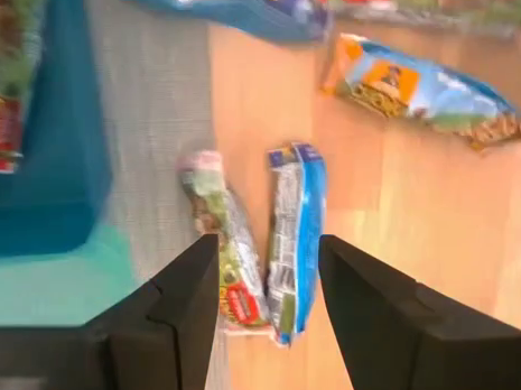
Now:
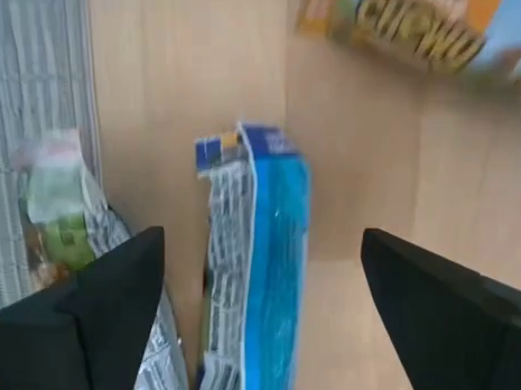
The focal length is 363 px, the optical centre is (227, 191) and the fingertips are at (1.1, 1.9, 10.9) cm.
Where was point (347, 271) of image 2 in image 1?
[348, 214]
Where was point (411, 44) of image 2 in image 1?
[376, 105]
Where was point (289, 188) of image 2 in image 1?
[318, 176]
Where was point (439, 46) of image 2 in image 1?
[388, 107]
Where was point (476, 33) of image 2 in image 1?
[404, 103]
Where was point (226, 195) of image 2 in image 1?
[287, 179]
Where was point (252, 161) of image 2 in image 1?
[301, 164]
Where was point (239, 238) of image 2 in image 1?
[293, 200]
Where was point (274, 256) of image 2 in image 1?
[310, 209]
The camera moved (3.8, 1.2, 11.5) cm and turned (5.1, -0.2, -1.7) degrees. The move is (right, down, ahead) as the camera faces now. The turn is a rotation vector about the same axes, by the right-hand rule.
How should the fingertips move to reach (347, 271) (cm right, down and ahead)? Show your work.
Same point in image 1: (348, 214)
Lens distortion: small, but the parallax is too slight for a reliable depth
Estimated depth ≈ 12.8 cm
Right of the camera = (x - centre x) · depth / focal length = (347 - 227) · 12.8 / 363 = 4.2 cm
Down from the camera = (y - centre y) · depth / focal length = (271 - 191) · 12.8 / 363 = 2.8 cm
Offset = (right, down, depth) - fingertips = (4.2, 2.8, 12.8) - (1.1, 1.9, 10.9) = (3.1, 0.9, 1.9) cm
Between the fingers? maybe
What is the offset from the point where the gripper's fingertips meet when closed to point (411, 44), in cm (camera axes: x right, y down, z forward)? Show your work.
Same point in image 1: (376, 105)
Lens distortion: small
Without the rotation = (376, 105) rotated by (-5.1, 0.2, 1.7) degrees = (377, 143)
Shift in y = 143 - 44 = 99 px
Pixels from centre = 143 - 191 = -48 px
Depth = (focal length · move down - pixels from centre · move ahead) / shift = (363 · 1.2 - (-48) · 11.5) / 99 = (435.6 - (-552)) / 99 = 987.6 / 99 = 10.0 cm
Right of the camera = (x - centre x) · depth / focal length = (411 - 227) · 10.0 / 363 = 5.1 cm
Down from the camera = (y - centre y) · depth / focal length = (44 - 191) · 10.0 / 363 = -4.0 cm
Offset = (right, down, depth) - fingertips = (5.1, -4.0, 10.0) - (1.1, 1.9, 10.9) = (4.0, -5.9, -0.9) cm
Between the fingers? no
